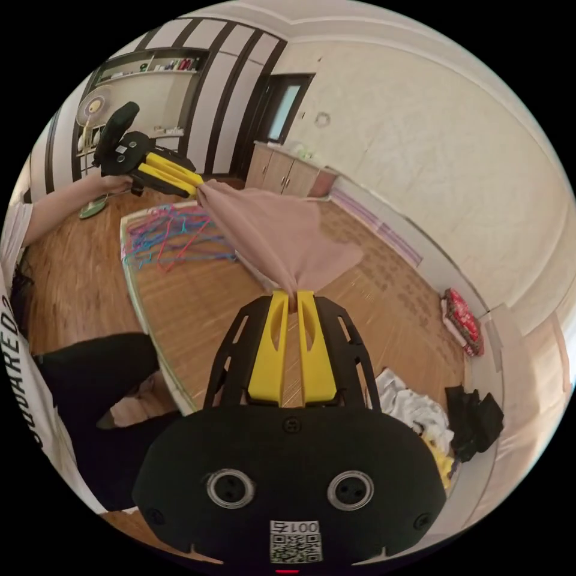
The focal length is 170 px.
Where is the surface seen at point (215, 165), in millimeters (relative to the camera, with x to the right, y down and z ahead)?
(-1216, -2078, 2120)

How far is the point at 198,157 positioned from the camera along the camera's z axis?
1.824 metres

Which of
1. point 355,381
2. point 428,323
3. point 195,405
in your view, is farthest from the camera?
point 428,323

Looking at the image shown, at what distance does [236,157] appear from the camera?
219.6cm

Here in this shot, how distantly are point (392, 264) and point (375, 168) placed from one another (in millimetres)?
1014

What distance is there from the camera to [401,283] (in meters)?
1.059

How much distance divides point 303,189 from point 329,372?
1.807 metres

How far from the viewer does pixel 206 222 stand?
2.108 feet

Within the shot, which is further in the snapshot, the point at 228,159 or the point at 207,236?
the point at 228,159

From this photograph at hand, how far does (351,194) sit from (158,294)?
187.8cm

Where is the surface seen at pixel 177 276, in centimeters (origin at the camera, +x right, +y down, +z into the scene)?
(-36.3, -5.5, 47.3)

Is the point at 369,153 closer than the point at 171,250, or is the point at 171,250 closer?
the point at 171,250

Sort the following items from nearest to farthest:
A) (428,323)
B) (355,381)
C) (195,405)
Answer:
1. (355,381)
2. (195,405)
3. (428,323)

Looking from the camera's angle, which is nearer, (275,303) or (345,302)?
(275,303)

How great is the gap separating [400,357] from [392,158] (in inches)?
68.63

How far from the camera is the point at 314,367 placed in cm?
6.8

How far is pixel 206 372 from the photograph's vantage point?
33.9 cm

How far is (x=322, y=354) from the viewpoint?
0.074m

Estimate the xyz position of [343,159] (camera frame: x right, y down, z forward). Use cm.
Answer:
(57.9, -145.7, 144.2)

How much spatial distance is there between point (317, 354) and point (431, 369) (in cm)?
97.7

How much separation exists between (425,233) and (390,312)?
1.107 metres

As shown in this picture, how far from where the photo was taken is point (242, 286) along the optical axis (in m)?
0.544

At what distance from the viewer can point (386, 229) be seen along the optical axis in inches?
57.39
